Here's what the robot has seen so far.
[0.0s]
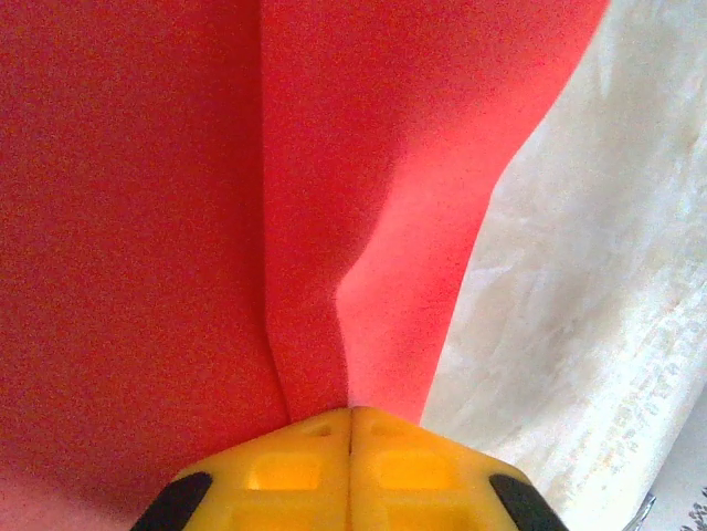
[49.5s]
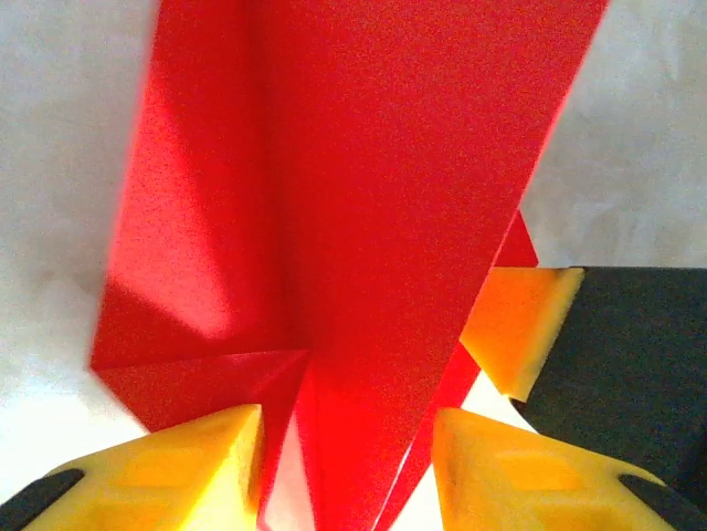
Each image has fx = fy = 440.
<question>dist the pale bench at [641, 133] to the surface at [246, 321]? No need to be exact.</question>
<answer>15 cm</answer>
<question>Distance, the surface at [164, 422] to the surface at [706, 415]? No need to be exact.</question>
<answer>11 cm</answer>
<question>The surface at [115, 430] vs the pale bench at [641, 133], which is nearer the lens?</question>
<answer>the surface at [115, 430]</answer>
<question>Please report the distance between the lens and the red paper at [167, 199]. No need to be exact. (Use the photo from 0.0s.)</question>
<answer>5 cm</answer>
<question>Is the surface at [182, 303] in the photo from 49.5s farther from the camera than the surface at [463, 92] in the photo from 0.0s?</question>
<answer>yes</answer>
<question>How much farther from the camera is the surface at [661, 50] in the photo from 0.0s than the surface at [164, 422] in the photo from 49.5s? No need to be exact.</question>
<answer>3 cm</answer>
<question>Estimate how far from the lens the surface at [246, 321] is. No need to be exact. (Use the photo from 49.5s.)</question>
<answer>10 cm</answer>
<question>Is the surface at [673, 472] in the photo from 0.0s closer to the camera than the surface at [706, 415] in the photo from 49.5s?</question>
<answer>no</answer>
